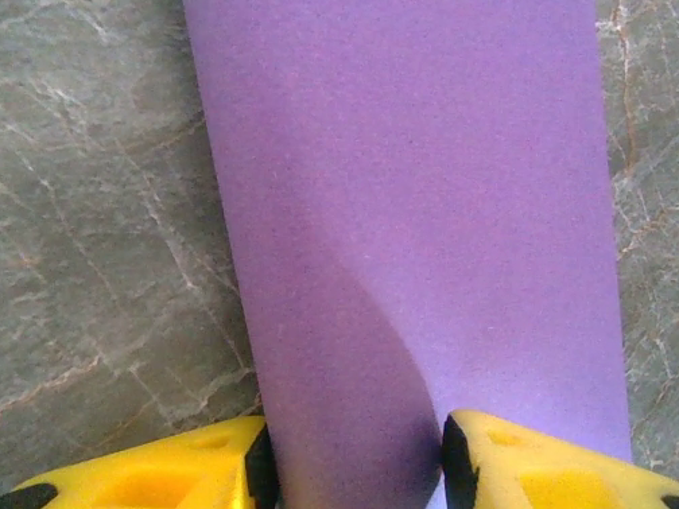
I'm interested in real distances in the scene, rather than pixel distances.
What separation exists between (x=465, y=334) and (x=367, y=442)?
0.029 m

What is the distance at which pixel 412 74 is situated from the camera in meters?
0.097

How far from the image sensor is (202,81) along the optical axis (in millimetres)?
84

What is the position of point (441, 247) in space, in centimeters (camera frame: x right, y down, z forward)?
(2.0, -0.1, 10.2)

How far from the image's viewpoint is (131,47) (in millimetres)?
81

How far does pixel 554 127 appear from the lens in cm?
11.4

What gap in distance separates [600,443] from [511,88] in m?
0.085

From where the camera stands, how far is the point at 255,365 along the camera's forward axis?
9.3cm

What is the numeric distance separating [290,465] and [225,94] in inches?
2.54

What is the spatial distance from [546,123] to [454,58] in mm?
27

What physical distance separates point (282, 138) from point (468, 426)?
0.180 feet

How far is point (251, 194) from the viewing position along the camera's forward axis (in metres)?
0.087

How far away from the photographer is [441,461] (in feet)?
0.334

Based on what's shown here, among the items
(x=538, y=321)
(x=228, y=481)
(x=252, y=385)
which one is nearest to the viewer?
(x=228, y=481)

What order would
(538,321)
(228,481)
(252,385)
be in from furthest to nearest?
1. (538,321)
2. (252,385)
3. (228,481)

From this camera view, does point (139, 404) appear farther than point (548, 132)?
No

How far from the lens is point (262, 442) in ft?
0.280

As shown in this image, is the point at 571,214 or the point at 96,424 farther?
the point at 571,214

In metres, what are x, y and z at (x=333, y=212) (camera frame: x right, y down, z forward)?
(-0.001, -0.007, 0.091)

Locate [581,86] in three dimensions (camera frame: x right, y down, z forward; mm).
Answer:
(53, -37, 115)

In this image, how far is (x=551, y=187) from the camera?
0.376 feet

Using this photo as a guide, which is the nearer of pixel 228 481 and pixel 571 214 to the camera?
pixel 228 481

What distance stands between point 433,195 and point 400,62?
0.083 ft
